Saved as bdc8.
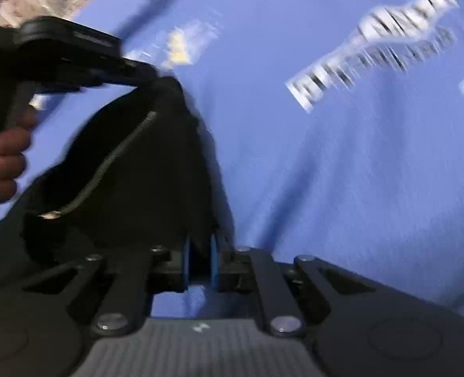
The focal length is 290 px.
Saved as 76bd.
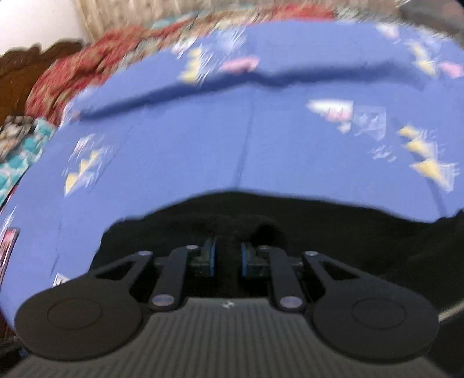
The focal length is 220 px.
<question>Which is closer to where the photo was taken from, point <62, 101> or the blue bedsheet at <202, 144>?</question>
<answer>The blue bedsheet at <202, 144>.</answer>
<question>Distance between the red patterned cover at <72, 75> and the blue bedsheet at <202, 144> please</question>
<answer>714 mm.</answer>
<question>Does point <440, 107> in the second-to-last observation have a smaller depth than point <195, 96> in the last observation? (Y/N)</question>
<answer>Y.</answer>
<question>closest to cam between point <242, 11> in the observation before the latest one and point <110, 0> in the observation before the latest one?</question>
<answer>Point <242, 11> in the observation before the latest one.</answer>
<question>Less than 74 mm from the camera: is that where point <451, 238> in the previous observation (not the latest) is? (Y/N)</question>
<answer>N.</answer>
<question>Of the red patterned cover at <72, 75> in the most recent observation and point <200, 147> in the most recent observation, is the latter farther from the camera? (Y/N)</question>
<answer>N.</answer>
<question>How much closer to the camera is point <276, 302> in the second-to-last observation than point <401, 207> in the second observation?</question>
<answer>124 mm.</answer>
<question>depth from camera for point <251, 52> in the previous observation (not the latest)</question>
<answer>291 mm.</answer>
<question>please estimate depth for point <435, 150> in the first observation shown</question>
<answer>137 mm.</answer>
